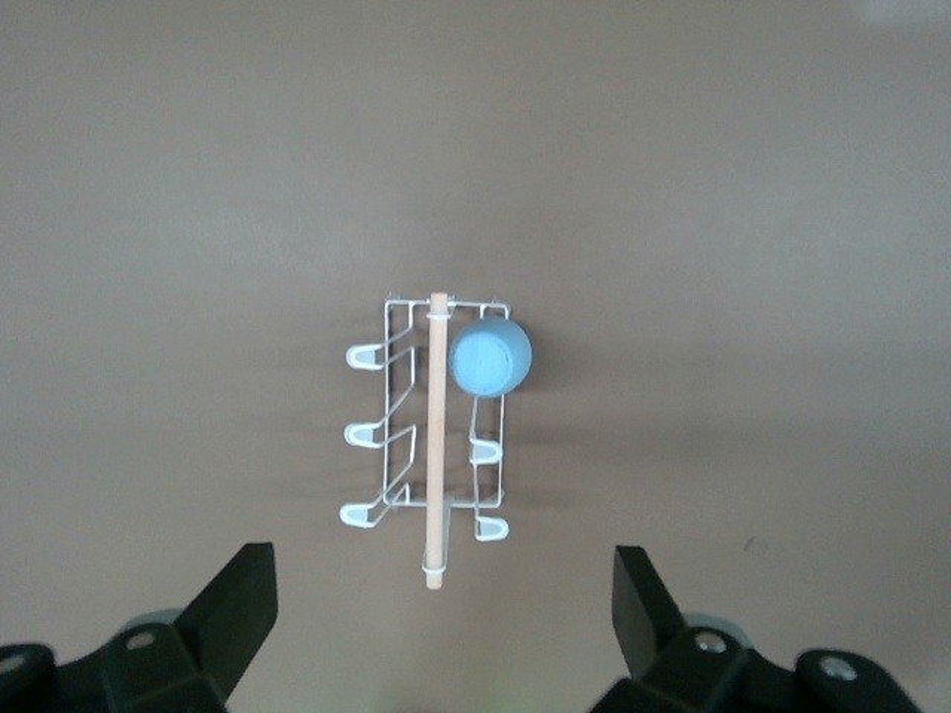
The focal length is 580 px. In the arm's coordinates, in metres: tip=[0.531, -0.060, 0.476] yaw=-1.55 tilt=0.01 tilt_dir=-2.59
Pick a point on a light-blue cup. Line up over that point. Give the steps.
Light-blue cup: at (491, 360)
Going straight down, the gripper lands at: (468, 375)
Error right in the picture: about 0.022 m
Error up in the picture: about 0.033 m
Picture right, in the arm's axes = (cos(yaw), sin(yaw)) = (cos(-1.55), sin(-1.55)) = (0.021, -1.000)
Picture up, in the arm's axes = (-sin(yaw), cos(yaw)) = (1.000, 0.021)
Move = error right * picture right + error up * picture up = 0.022 * (0.021, -1.000) + 0.033 * (1.000, 0.021) = (0.033, -0.021) m
New position = tip + move = (0.531, -0.060) + (0.033, -0.021) = (0.564, -0.081) m
Length of the move = sqrt(0.033^2 + (-0.021)^2) = 0.039 m
Already lined up (within 0.02 m)? 0.039 >= 0.02, so no
